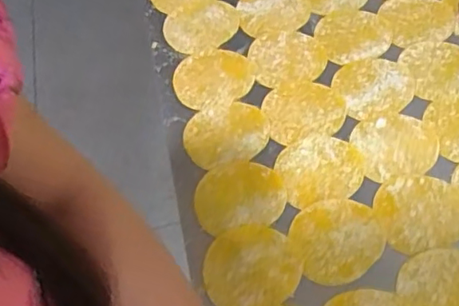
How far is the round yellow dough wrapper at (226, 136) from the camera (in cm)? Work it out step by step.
Opposite edges: (183, 147), (267, 125)
Actual span: about 9.0 cm
Span in pixels = sqrt((267 - 183)^2 + (147 - 125)^2) = 87 px
Focal length: about 560 px
Depth = focal length * actual span / span in pixels = 560 * 9.0 / 87 = 57.9 cm
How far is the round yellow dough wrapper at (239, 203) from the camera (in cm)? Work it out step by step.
Opposite edges: (193, 200), (286, 200)
Actual span: about 9.1 cm
Span in pixels = 286 - 193 = 93 px
Depth = focal length * actual span / span in pixels = 560 * 9.1 / 93 = 54.8 cm
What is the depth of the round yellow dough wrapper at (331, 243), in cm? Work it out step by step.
Opposite edges: (288, 238), (385, 238)
Actual span: about 9.0 cm
Span in pixels = 385 - 288 = 97 px
Depth = focal length * actual span / span in pixels = 560 * 9.0 / 97 = 52.0 cm
